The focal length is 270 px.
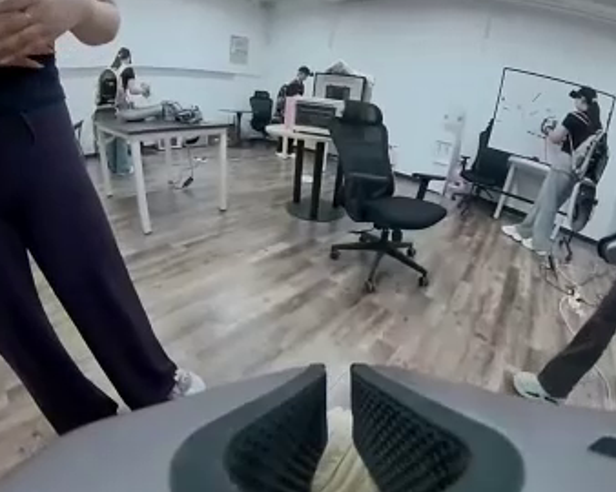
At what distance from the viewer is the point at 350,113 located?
1712 millimetres

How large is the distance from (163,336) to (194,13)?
17.029 ft

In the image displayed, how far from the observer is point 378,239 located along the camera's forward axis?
1.85m

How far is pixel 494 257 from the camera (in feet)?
6.66

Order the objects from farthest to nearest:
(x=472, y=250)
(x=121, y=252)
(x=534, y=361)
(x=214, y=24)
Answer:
(x=214, y=24)
(x=472, y=250)
(x=121, y=252)
(x=534, y=361)

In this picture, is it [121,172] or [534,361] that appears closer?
[534,361]

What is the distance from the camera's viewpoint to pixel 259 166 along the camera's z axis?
386.7cm

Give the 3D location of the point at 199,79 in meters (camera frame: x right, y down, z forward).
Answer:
(-2.025, -3.014, 4.385)

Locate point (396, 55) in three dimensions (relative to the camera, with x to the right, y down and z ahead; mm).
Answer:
(1263, -2821, 3393)

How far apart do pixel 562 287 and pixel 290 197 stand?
2.65 metres

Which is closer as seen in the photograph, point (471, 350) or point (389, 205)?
point (471, 350)

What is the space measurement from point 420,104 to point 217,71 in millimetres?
3729

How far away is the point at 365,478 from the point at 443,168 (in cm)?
378.0

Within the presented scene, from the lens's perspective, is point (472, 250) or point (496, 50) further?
point (496, 50)

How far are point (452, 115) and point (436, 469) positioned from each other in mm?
4073

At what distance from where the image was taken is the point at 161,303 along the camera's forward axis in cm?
130.2

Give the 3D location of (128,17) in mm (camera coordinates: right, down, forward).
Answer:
(-2808, -3411, 3019)

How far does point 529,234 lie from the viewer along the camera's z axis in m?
2.26

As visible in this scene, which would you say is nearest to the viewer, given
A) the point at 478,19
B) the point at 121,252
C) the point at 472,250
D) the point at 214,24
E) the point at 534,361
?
the point at 534,361

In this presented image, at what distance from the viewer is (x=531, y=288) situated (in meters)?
1.65

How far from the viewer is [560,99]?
1860 mm

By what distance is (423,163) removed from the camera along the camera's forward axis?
368.2cm

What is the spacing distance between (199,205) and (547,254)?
131.19 inches
